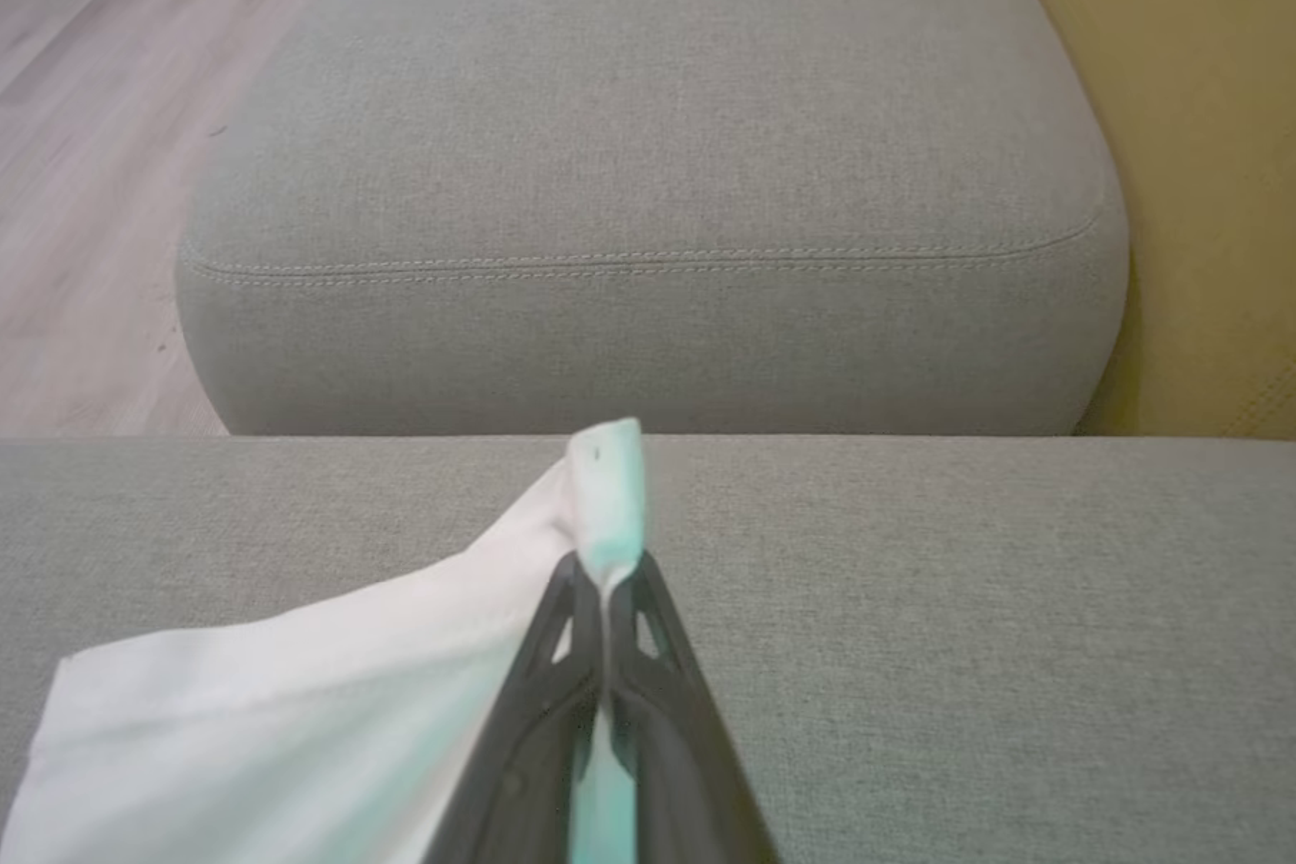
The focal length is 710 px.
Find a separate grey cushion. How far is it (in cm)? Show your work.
Pixel: (651, 156)
Endpoints: (198, 188), (1120, 188)
Span in the image = 1120 - 198 = 922 px
Physical span ~ 49.9 cm
Distance = focal length * physical span / span in the image = 710 * 49.9 / 922 = 38.4 cm
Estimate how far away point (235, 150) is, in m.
0.416
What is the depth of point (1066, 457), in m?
0.231
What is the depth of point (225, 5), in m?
1.427
